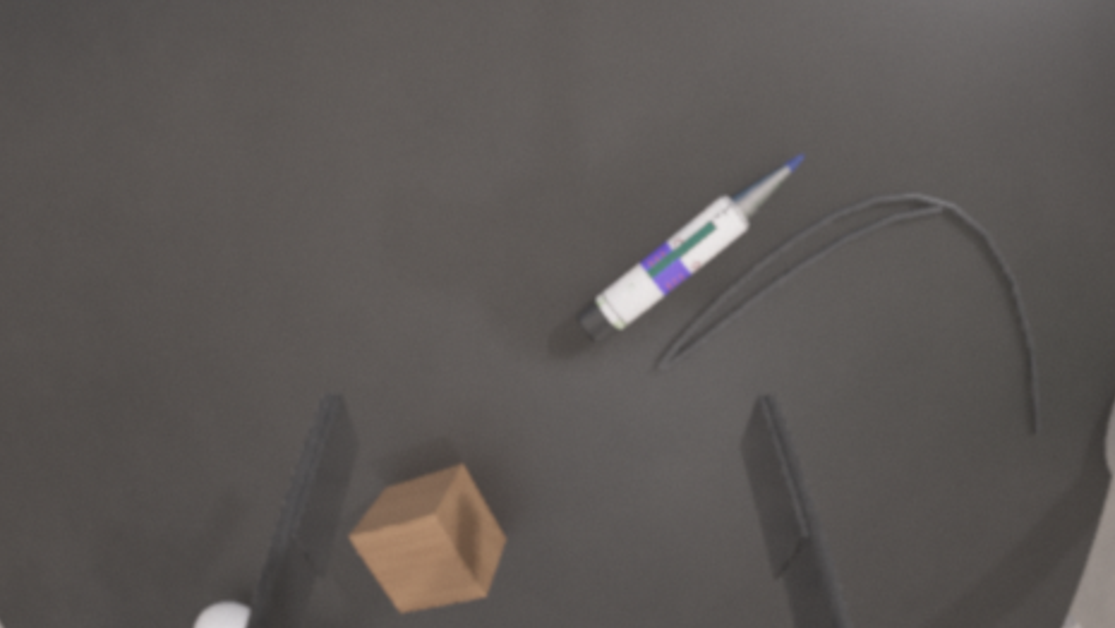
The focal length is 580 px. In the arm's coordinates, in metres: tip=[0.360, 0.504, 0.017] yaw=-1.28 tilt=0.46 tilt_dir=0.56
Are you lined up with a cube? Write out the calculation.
Cube: pixel (430, 540)
Where the gripper would land: (581, 324)
Gap right in the image: about -0.053 m
Gap up in the image: about -0.080 m
Image right, in the arm's axes = (cos(yaw), sin(yaw)) = (cos(-1.28), sin(-1.28)) = (0.287, -0.958)
Image up, in the arm's axes = (-sin(yaw), cos(yaw)) = (0.958, 0.287)
Move = gap right * image right + gap up * image up = -0.053 * (0.287, -0.958) + (-0.080) * (0.958, 0.287) = (-0.092, 0.028) m
Target = tip + move = (0.360, 0.504) + (-0.092, 0.028) = (0.268, 0.532) m
Distance to move = sqrt((-0.092)^2 + 0.028^2) = 0.096 m
Lined up (within 0.02 m)? 0.096 >= 0.02, so no
